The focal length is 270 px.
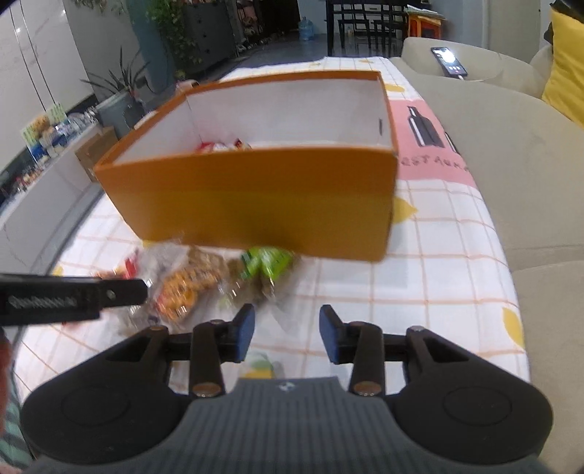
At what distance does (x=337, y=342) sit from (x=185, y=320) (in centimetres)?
16.1

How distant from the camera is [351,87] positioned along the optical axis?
0.304 metres

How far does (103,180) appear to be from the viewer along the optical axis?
0.237 metres

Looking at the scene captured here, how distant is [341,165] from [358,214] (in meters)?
0.044

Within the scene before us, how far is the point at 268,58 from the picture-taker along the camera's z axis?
2.828 meters

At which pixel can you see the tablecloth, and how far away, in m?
[431, 171], 0.310 m

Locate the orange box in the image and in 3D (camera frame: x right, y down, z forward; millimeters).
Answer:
(256, 204), at (-26, -33, 216)

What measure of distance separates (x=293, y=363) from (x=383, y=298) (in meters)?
0.090

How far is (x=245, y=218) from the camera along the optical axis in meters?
0.231

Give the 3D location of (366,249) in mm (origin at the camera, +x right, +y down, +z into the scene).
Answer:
(67, 3, 228)

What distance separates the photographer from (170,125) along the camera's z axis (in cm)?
34.0

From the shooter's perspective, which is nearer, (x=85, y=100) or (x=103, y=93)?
(x=85, y=100)

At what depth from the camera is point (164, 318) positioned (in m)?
0.205

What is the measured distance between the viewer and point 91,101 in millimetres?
1460

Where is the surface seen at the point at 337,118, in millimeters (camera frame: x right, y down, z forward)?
(67, -176, 345)

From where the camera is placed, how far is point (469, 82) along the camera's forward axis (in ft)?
1.857

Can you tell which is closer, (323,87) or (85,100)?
(323,87)

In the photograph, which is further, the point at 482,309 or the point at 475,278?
the point at 475,278

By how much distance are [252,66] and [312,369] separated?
326.8 cm
